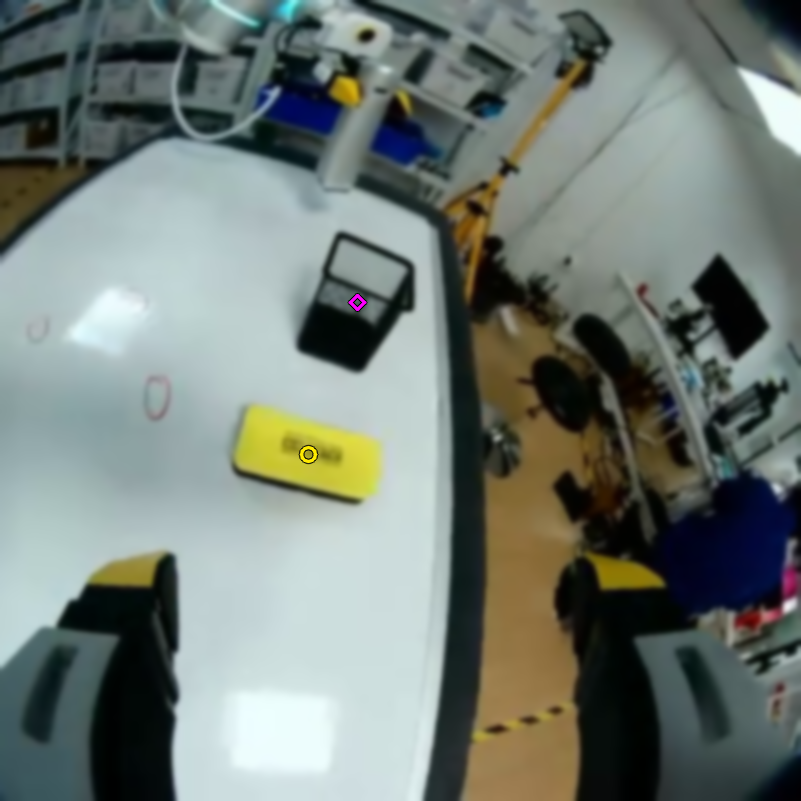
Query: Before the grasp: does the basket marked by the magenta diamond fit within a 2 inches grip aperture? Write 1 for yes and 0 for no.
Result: 0
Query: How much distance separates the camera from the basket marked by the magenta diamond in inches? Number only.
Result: 10.7
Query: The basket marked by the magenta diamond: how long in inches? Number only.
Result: 4.7
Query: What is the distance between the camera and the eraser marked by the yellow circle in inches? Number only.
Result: 9.9
